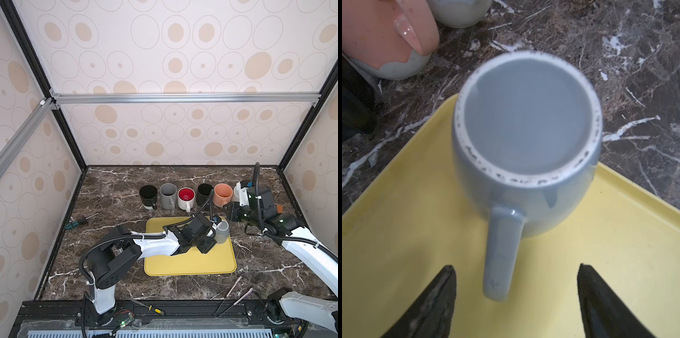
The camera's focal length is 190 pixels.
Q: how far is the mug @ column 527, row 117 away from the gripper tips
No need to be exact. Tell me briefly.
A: Distance is 7 cm.
